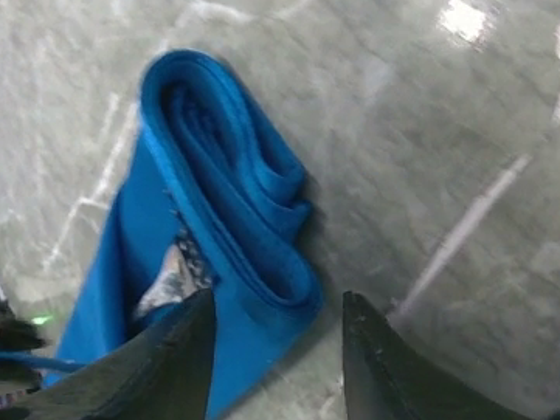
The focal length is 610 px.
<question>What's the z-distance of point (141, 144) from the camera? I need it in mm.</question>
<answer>198</answer>
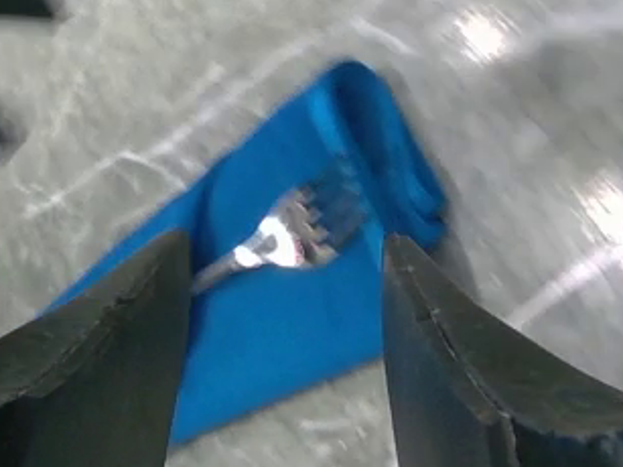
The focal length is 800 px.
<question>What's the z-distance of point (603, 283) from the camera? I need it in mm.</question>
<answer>211</answer>
